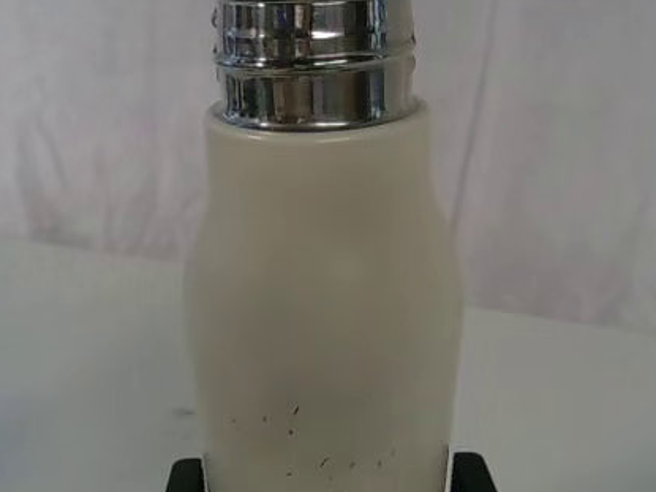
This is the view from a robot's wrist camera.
> Can you tell how far point (x=449, y=177) is from the camera?
~18.5 in
> Of point (x=591, y=268) and point (x=633, y=429), which one is farther from the camera?
Point (x=591, y=268)
> Say which is nearer to the lens: point (x=334, y=144) or point (x=604, y=106).
Point (x=334, y=144)
> Distance of point (x=557, y=385) from the lens?
~14.3 in
